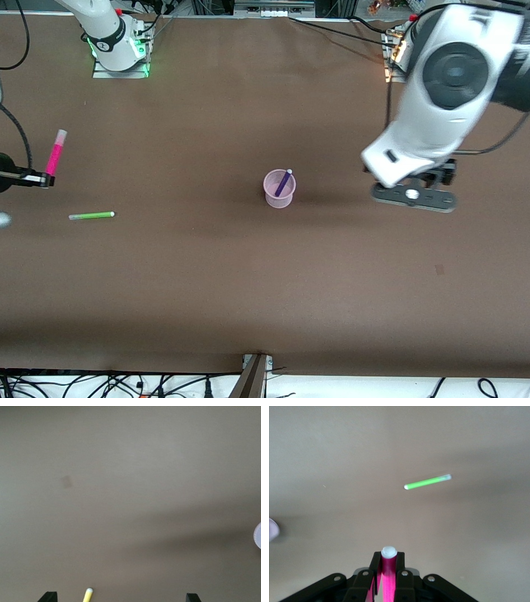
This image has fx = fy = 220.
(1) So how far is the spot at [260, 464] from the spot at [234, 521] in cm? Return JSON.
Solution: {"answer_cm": 13.6}
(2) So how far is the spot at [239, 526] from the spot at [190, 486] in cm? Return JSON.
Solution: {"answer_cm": 14.9}
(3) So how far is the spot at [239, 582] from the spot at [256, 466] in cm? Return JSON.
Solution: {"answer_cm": 27.8}
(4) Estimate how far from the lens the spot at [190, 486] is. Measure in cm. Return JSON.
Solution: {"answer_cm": 50.7}
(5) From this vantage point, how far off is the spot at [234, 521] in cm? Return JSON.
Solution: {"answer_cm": 49.7}
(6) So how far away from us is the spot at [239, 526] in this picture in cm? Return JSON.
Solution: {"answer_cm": 49.7}
